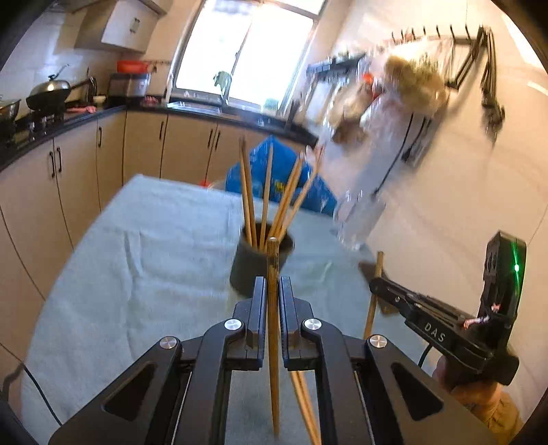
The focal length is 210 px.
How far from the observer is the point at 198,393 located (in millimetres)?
43

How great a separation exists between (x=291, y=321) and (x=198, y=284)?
0.869 feet

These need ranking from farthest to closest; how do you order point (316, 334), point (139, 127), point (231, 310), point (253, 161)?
point (139, 127)
point (253, 161)
point (231, 310)
point (316, 334)

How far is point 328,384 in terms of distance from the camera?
4.9 centimetres

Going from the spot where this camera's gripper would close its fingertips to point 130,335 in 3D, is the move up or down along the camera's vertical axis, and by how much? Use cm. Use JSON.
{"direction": "down", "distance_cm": 10.3}

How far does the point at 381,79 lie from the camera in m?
0.501

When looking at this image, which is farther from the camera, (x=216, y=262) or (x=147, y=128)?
(x=147, y=128)

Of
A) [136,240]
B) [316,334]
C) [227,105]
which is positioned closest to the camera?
[316,334]

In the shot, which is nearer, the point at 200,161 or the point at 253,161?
the point at 253,161

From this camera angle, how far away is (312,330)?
75mm

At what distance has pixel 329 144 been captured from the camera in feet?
3.973

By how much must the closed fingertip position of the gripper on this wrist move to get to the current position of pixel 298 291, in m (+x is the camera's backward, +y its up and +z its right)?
(-0.241, -0.080, 0.046)

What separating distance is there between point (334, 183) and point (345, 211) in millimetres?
591

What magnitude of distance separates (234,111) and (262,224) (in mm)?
1407

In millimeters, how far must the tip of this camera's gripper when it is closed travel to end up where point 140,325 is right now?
215

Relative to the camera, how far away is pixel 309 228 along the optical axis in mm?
565

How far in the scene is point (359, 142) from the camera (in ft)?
2.976

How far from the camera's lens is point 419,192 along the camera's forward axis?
0.552 meters

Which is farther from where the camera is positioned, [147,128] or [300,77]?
[300,77]

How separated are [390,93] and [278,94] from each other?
1.479 m

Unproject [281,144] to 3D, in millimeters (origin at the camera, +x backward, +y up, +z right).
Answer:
(-793, 332, 34)

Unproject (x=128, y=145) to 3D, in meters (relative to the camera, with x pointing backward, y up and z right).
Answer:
(-1.214, 0.622, -1.083)

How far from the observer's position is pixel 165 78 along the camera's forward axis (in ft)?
4.455

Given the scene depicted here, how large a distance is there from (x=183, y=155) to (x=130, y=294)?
52.82 inches

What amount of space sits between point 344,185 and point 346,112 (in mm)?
366

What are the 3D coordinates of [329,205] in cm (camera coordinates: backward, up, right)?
(-81.3, 8.9, 22.4)

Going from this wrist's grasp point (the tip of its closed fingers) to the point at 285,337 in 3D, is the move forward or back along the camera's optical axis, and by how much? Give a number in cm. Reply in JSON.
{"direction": "back", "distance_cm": 5.5}
